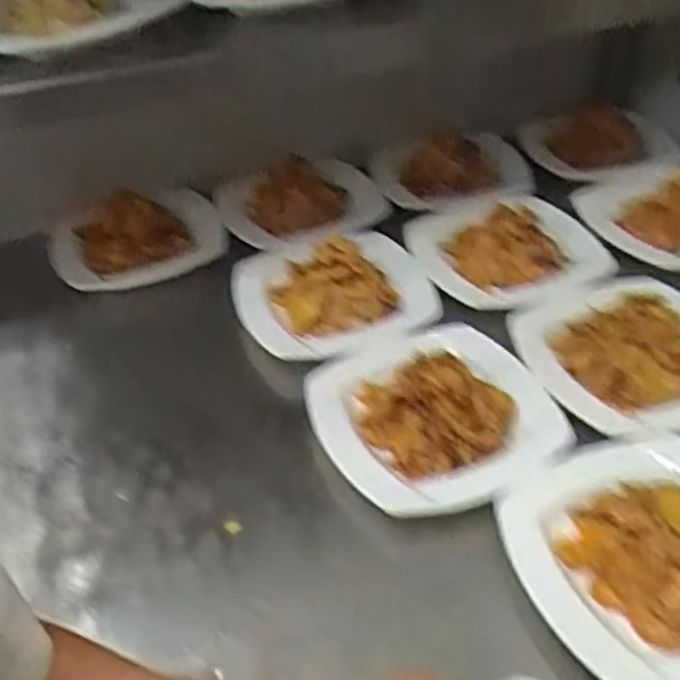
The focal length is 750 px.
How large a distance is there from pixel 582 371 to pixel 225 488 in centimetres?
33.8

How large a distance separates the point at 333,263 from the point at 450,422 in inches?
8.77

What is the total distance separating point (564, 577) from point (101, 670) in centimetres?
33.8

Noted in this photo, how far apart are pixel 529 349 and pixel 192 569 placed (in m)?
0.361

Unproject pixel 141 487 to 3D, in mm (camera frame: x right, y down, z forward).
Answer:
(-172, 128, 652)

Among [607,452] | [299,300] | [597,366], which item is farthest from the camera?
[299,300]

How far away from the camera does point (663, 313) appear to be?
66.5 cm

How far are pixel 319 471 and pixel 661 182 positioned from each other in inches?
21.19

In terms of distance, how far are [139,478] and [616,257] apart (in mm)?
543

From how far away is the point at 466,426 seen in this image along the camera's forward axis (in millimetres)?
614

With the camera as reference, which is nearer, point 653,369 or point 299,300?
point 653,369

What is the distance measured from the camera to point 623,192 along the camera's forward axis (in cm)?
92.2

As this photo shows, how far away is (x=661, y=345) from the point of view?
66.1 centimetres

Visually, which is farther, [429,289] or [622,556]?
[429,289]

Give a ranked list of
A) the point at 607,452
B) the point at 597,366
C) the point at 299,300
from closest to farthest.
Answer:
the point at 607,452
the point at 597,366
the point at 299,300

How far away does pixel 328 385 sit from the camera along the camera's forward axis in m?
0.700

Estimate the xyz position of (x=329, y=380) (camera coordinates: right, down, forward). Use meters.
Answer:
(-0.010, 0.038, 0.701)

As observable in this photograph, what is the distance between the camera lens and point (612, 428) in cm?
62.6

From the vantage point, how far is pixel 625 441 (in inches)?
24.46

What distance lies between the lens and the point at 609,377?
67.2 cm

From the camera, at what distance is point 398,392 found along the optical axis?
645 mm

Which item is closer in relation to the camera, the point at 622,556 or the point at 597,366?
the point at 622,556

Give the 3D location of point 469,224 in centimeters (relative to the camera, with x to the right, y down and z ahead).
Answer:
(14.3, -12.7, 82.3)
